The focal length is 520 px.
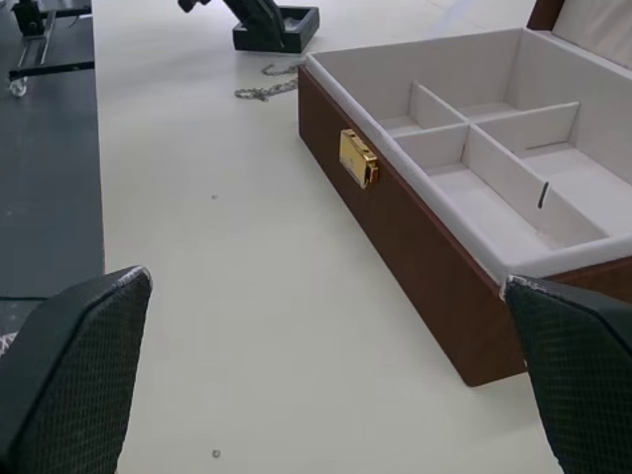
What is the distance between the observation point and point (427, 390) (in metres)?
0.203

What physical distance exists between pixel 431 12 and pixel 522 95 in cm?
27.8

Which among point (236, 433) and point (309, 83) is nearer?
point (236, 433)

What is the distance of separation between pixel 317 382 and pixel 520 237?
0.134m

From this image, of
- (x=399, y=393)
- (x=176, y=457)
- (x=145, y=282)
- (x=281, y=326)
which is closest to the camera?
(x=145, y=282)

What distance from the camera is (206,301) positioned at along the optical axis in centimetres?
24.0

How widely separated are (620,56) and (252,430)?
0.312 meters

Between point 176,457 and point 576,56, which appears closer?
point 176,457

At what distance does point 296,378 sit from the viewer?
0.679 ft

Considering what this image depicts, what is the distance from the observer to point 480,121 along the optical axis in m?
0.316

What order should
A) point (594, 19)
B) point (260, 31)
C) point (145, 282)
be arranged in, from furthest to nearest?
point (260, 31) > point (594, 19) > point (145, 282)

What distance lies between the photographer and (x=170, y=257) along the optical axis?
0.867ft

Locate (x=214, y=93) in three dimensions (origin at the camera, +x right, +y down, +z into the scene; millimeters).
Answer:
(-84, -118, 427)

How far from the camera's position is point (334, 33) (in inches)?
21.45

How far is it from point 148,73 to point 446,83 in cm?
26.3

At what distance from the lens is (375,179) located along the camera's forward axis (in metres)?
0.250

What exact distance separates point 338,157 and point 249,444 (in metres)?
0.169

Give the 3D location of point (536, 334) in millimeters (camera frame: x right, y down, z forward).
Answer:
(39, 17, 92)

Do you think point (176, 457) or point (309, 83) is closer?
point (176, 457)

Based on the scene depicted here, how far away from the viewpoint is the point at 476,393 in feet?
0.665

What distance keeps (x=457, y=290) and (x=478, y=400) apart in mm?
43

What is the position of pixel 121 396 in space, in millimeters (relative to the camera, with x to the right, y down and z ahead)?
(-32, 26, 83)

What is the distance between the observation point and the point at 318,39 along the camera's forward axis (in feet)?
1.738
